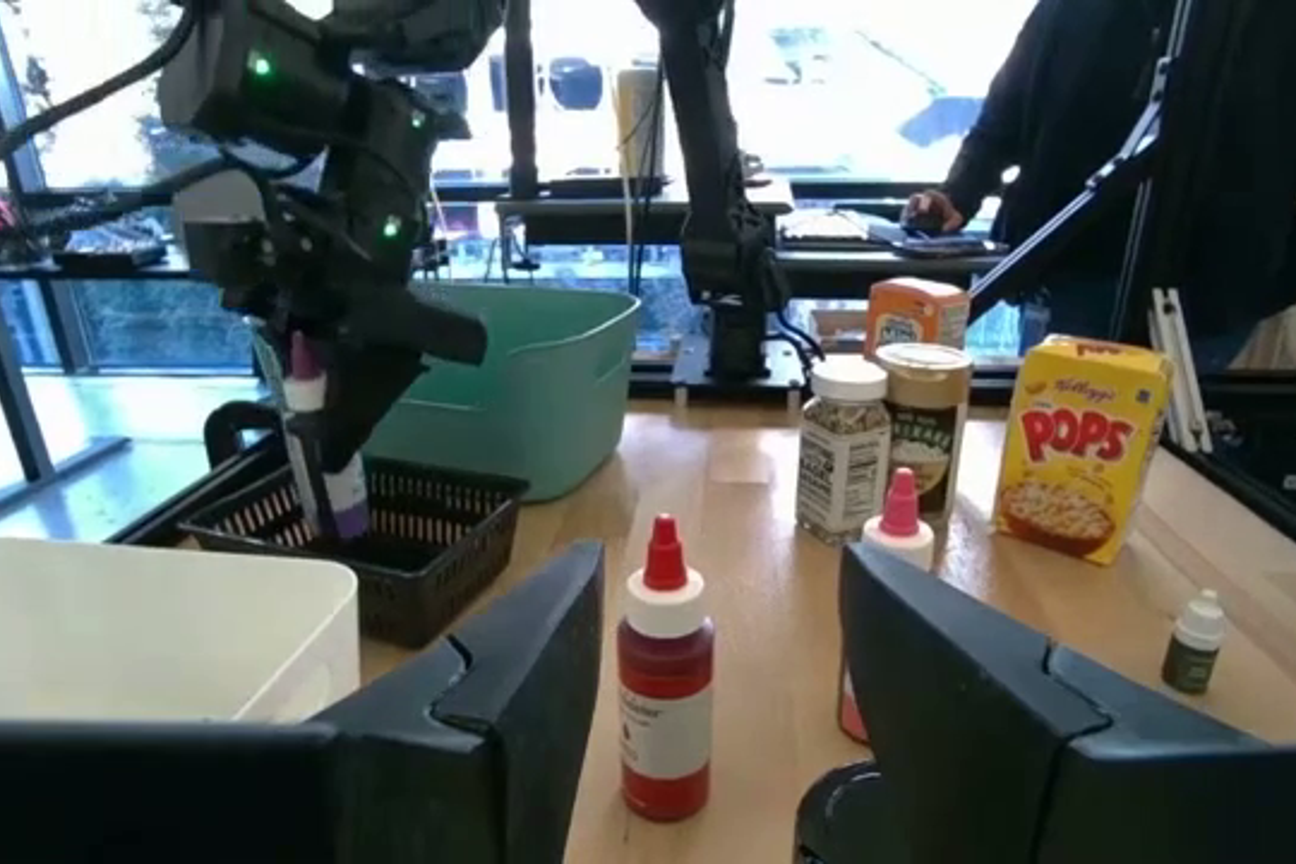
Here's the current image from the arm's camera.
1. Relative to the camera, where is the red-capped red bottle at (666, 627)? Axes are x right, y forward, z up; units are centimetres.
(0.6, 26.4, -6.4)
